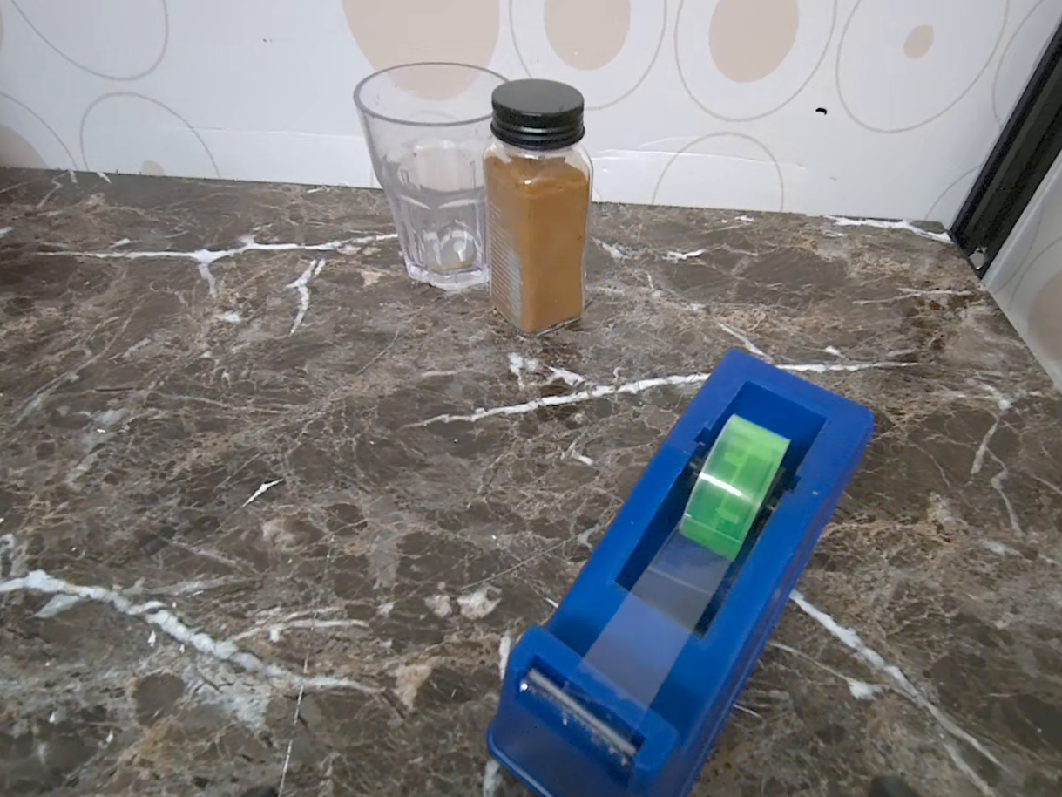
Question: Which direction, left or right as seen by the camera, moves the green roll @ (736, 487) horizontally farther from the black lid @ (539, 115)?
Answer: Right

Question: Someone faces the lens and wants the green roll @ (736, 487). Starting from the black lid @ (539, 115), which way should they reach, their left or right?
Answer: Left

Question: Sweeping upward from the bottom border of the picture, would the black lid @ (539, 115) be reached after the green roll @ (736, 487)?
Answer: Yes

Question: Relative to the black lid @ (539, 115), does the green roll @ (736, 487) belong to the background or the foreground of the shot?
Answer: The foreground

